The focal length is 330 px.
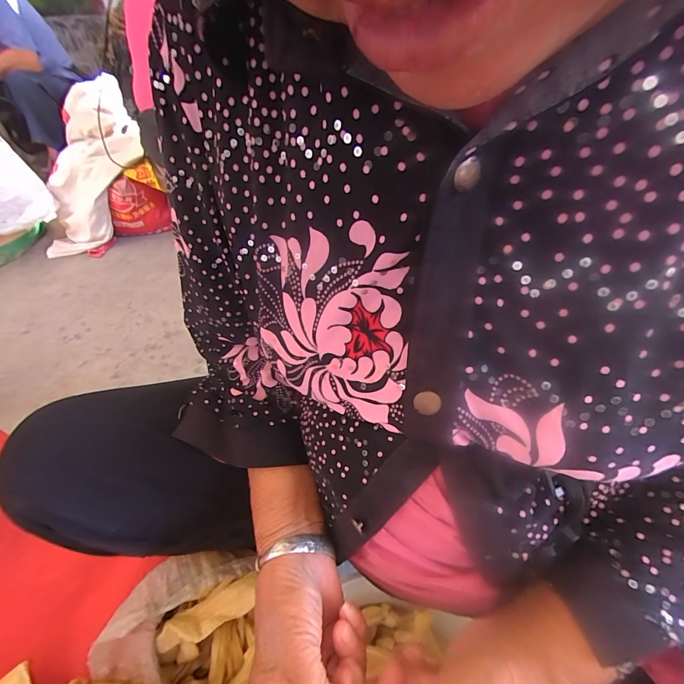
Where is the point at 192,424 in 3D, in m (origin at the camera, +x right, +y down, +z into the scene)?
(-0.128, 0.070, 0.286)

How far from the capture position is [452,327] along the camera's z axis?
0.145 metres

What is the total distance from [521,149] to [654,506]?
0.215m

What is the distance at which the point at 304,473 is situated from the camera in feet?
0.900

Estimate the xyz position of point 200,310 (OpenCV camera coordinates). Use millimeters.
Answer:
(-120, -26, 282)

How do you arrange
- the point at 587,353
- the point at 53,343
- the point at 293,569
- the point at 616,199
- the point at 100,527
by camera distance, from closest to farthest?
the point at 616,199, the point at 587,353, the point at 293,569, the point at 100,527, the point at 53,343

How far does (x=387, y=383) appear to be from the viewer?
0.173 meters

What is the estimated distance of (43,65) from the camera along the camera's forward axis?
4.301 feet

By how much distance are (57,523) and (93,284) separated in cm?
109.0

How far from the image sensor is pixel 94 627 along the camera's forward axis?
40.8 centimetres

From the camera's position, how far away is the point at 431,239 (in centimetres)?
13.3

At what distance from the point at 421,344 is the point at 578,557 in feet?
0.568

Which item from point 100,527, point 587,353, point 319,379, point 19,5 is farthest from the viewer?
point 19,5

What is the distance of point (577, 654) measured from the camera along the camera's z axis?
0.560 feet

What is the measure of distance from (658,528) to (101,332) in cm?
115.1

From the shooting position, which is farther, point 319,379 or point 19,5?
point 19,5

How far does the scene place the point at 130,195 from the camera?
115.9 centimetres

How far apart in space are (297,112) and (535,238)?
114mm

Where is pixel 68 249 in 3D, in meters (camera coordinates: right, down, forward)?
(-0.998, -0.337, 1.218)

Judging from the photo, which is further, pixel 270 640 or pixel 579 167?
pixel 270 640

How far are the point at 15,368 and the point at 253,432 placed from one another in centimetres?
96.2

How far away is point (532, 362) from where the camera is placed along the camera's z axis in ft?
0.469

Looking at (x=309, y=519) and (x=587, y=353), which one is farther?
(x=309, y=519)
